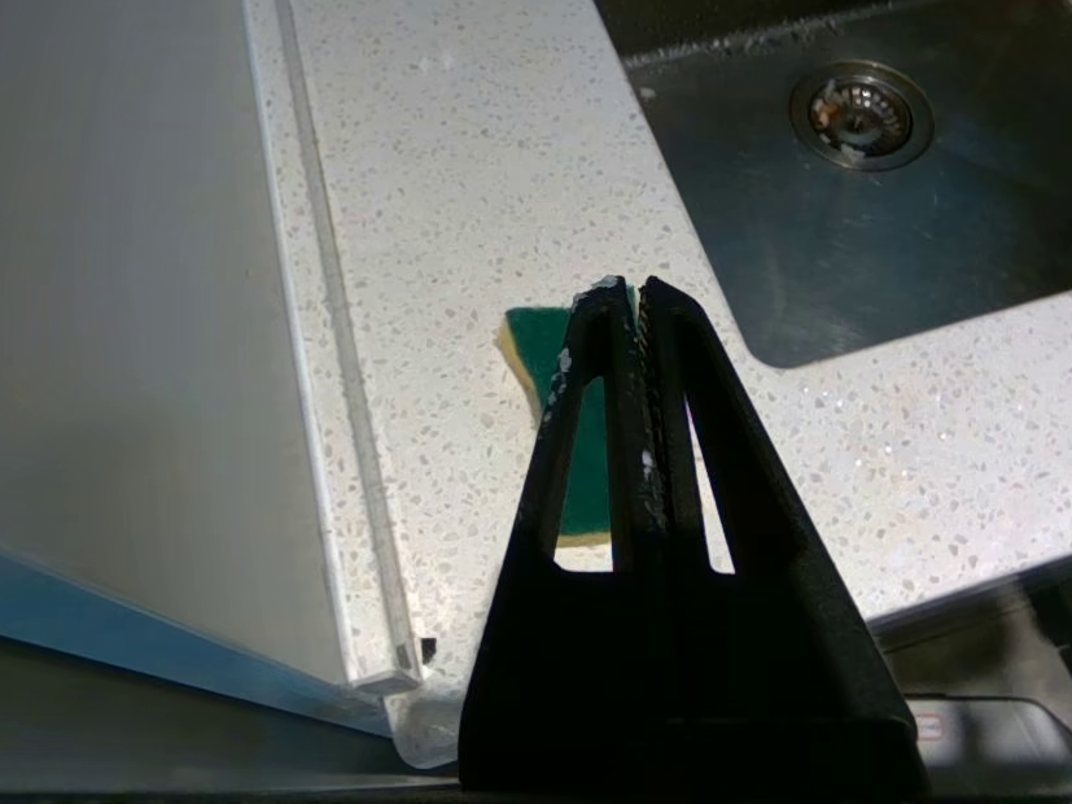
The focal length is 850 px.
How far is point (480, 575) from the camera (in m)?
0.30
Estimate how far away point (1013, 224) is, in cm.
63.0
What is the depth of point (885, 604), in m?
0.29
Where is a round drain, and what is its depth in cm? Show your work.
Location: (863, 125)
Endpoints: (791, 116), (930, 116)
Size in pixels = 930 - 791 = 139 px
True size ~ 11.2 cm
Distance = focal length * true size / size in pixels = 850 * 11.2 / 139 = 68.5 cm
